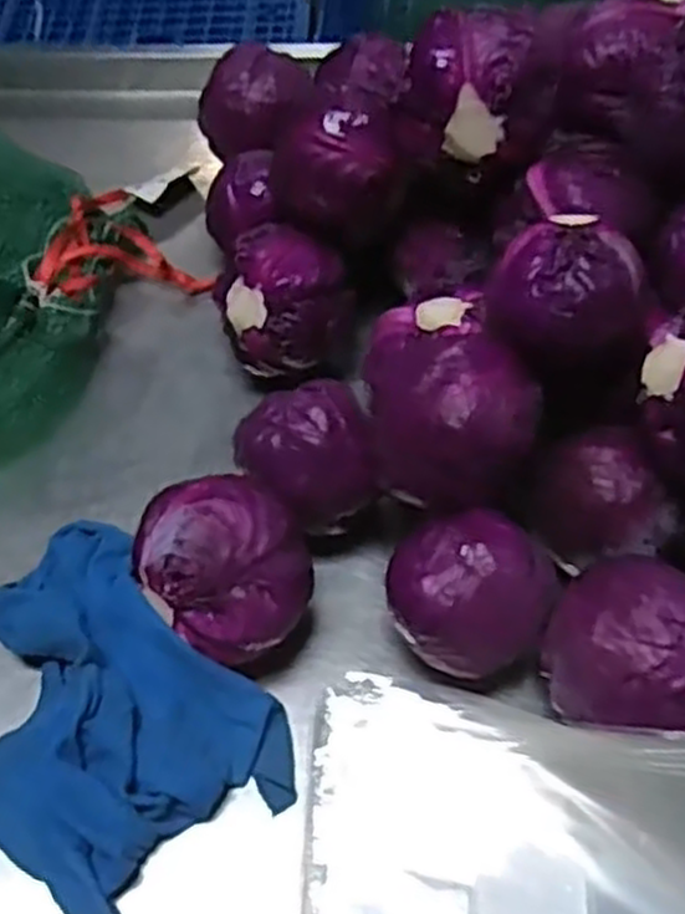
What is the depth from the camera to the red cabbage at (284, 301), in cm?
76.1
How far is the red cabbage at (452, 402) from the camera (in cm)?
59.2
